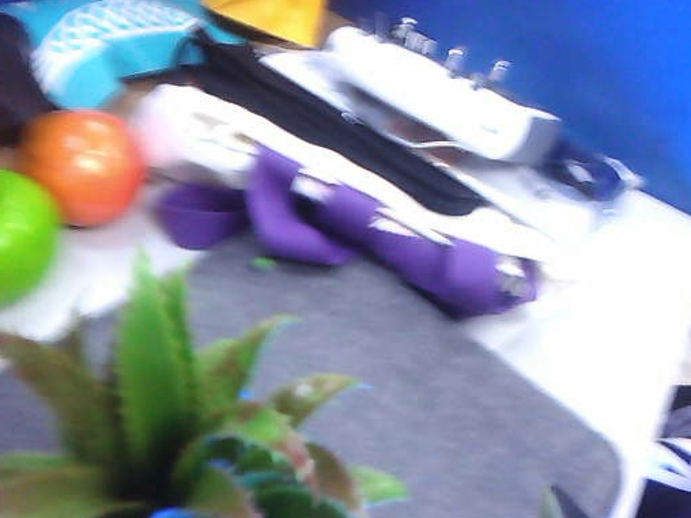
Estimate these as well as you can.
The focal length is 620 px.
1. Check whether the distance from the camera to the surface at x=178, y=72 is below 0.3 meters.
No.
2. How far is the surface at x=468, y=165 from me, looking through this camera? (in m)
0.482
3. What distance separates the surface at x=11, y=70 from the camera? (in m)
0.420
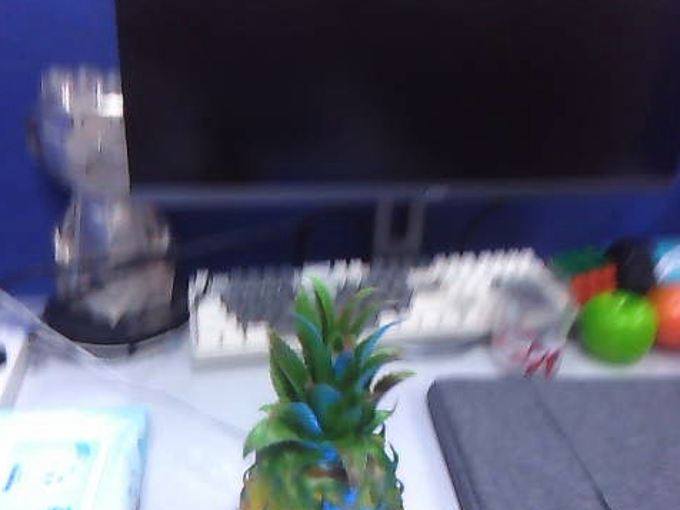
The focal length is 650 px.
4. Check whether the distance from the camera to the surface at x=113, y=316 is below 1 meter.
Yes.
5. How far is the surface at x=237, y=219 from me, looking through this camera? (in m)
0.800
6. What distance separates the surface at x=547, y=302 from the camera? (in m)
0.750
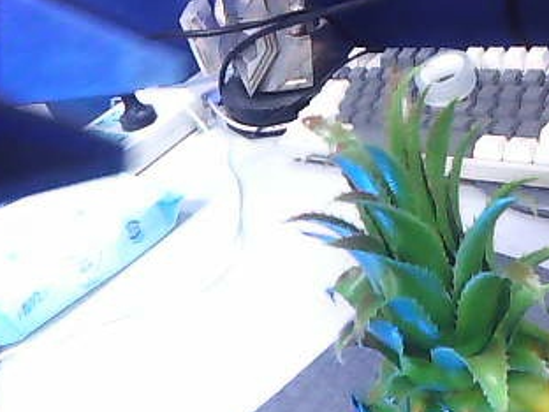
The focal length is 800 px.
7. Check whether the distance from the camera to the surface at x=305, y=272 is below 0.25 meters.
No.
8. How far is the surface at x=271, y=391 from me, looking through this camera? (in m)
0.501
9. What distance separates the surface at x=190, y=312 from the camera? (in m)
0.601
